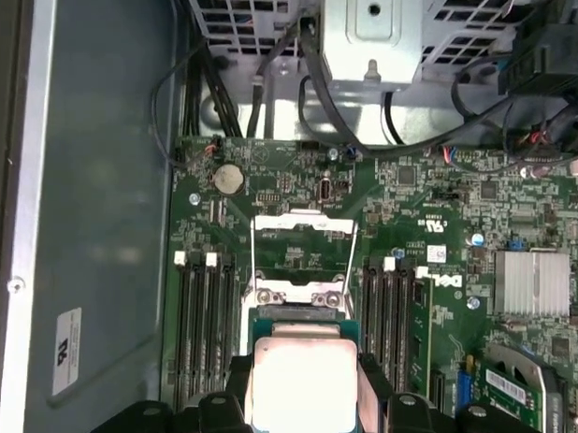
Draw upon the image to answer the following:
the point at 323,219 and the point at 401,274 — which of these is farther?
the point at 401,274

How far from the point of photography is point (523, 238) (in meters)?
0.257

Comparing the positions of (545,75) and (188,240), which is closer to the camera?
(545,75)

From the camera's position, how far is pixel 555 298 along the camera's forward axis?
0.243 metres

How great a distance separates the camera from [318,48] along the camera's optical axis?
0.623 feet

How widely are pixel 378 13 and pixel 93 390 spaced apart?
223mm

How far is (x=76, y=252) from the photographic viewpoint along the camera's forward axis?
14.6 centimetres

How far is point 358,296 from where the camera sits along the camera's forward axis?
252mm

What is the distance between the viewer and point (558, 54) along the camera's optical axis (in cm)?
18.7

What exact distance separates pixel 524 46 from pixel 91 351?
265 millimetres

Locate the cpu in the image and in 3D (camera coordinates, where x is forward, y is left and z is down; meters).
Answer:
[301, 382], at (0.148, -0.005, 0.066)

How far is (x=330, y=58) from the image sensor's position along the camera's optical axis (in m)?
0.179

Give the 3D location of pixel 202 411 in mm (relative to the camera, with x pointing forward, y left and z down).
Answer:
(100, 24, 53)

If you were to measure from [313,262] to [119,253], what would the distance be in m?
0.124

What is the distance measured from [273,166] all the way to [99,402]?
0.169 m

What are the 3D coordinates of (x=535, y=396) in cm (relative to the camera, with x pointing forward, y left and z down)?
(18.6, -12.4, 9.0)

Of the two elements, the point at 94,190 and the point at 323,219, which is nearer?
the point at 94,190

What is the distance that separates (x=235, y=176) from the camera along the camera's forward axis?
0.251 metres
